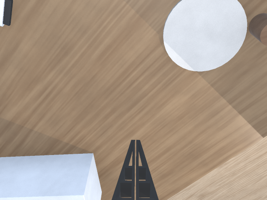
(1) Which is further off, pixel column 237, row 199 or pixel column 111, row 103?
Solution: pixel column 237, row 199
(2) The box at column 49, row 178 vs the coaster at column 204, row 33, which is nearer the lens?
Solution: the coaster
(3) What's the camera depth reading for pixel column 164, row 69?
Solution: 30.7 centimeters
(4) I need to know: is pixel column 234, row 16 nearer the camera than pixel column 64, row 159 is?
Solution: yes
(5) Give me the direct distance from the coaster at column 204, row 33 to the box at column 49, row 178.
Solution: 27.4 centimeters
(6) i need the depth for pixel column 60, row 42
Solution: 29.2 centimeters
